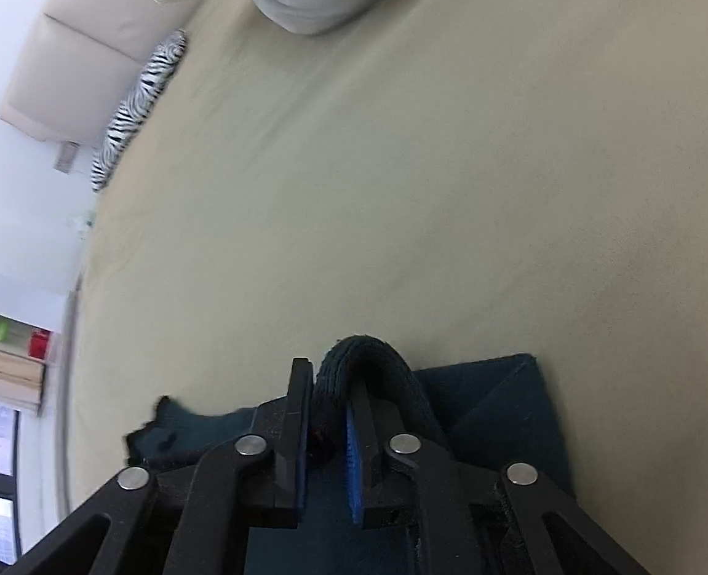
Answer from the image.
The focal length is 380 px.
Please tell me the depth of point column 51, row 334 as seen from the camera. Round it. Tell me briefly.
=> I'd say 1.89m.
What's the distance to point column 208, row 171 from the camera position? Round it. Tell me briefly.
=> Point column 208, row 171 sits about 0.35m away.
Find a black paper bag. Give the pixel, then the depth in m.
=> The camera can't see the black paper bag from here.
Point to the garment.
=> column 369, row 365
